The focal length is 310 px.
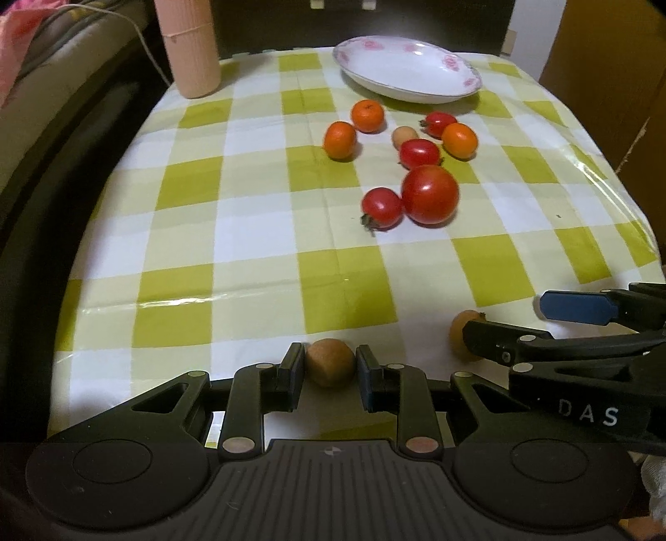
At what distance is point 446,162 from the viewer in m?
0.262

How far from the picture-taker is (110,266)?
7.54 inches

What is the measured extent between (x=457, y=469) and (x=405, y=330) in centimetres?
13.5

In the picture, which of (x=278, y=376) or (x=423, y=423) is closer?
(x=423, y=423)

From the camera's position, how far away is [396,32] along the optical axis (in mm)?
357

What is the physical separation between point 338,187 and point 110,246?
189 millimetres

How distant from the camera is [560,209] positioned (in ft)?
0.793

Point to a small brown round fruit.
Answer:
[330, 368]

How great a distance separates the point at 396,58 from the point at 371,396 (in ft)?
1.424

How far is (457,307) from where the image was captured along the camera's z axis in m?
0.193

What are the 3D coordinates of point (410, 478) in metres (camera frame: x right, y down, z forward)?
(0.015, 0.038, 0.050)

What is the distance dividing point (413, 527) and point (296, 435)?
126 mm

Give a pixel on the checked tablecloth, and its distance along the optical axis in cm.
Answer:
(249, 232), 21.3 cm

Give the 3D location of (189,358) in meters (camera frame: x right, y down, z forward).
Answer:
(-0.084, 0.044, 0.167)

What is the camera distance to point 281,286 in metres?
0.194

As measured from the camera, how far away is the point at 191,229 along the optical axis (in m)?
0.212

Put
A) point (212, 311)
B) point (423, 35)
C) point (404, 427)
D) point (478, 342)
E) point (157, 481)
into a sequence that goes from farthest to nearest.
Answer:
point (423, 35) → point (212, 311) → point (478, 342) → point (404, 427) → point (157, 481)

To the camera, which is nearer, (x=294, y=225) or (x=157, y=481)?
(x=157, y=481)

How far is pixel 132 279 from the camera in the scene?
0.189 m
